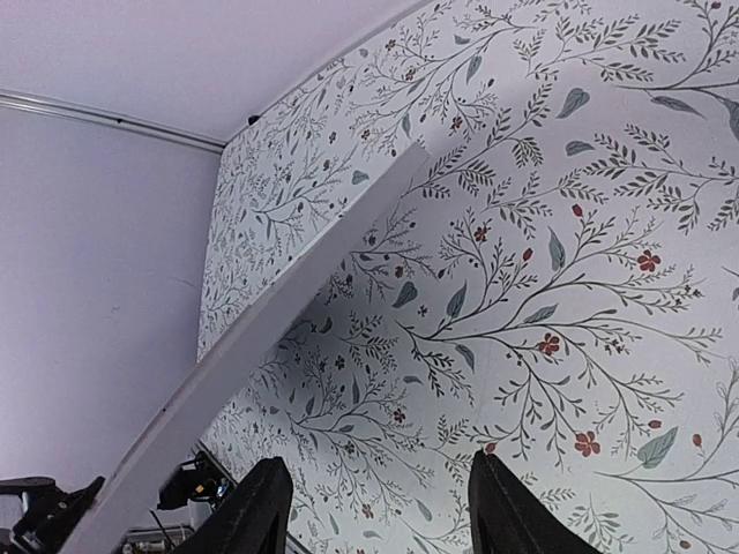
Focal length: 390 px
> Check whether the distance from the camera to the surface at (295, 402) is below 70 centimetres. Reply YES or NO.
YES
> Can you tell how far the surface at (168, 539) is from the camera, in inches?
30.7 inches
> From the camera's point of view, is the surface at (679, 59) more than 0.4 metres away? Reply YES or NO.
NO
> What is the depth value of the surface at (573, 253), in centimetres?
25.0 centimetres
